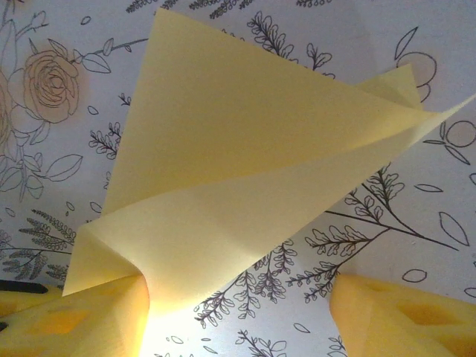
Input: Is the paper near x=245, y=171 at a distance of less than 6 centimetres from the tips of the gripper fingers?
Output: Yes
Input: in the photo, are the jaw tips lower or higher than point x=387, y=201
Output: Lower
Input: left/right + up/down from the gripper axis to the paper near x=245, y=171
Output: 0.1 centimetres to the right and 3.6 centimetres up
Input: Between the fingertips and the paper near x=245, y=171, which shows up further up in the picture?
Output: The paper near x=245, y=171
